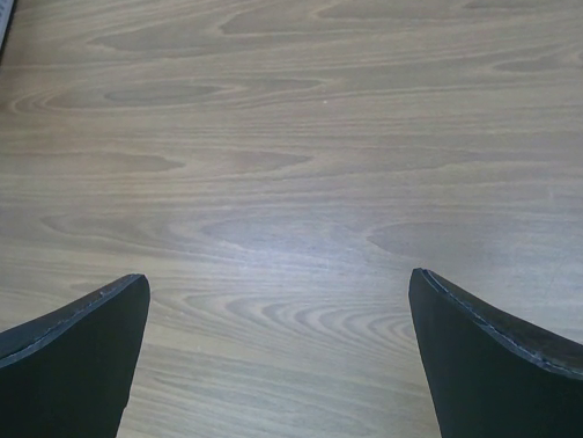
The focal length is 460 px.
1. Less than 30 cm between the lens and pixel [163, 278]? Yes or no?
No.
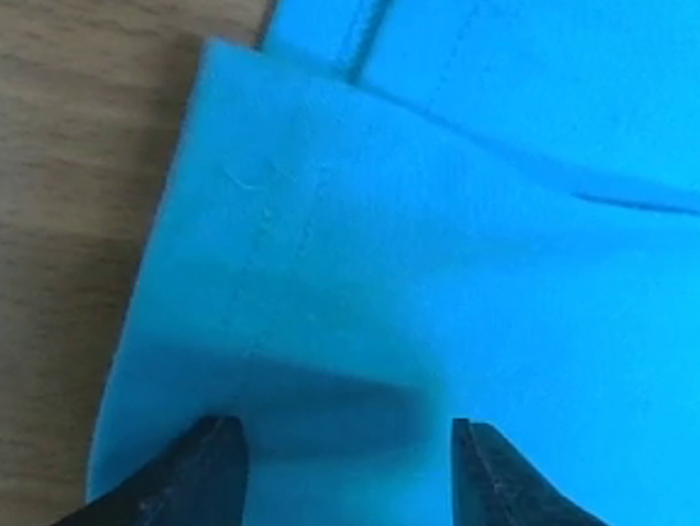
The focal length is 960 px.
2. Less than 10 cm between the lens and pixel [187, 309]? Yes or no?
No.
